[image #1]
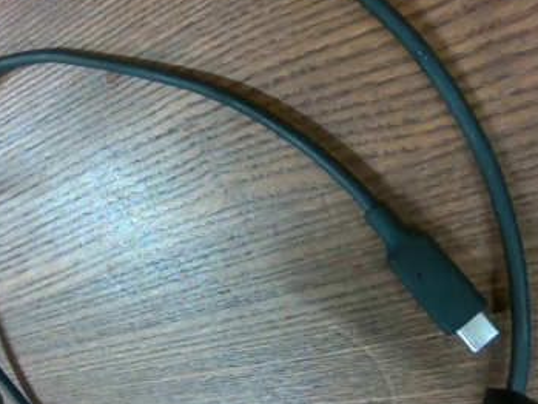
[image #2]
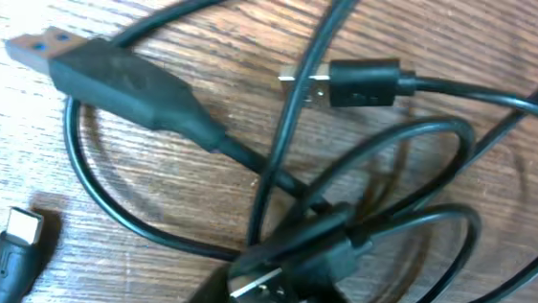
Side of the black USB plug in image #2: left.
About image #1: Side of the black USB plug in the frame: right.
